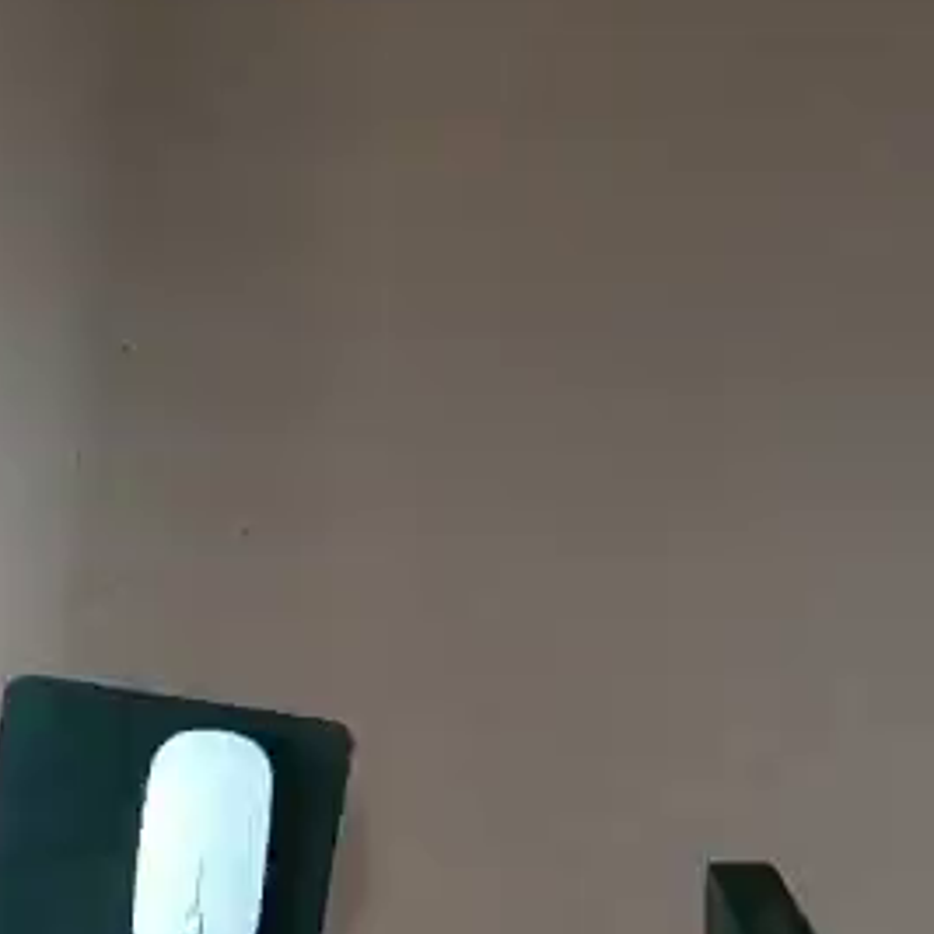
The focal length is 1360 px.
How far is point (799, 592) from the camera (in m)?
0.65
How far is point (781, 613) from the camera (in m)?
0.65
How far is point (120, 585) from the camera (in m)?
0.63
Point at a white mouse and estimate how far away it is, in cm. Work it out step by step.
Position in the image: (204, 816)
Endpoints: (137, 846), (263, 859)
Apparent span = √((263 − 137)² + (859 − 846)²) = 127 px
True span ≈ 5.7 cm
Distance = focal length × true span / apparent span = 1360 × 5.7 / 127 = 61.0 cm
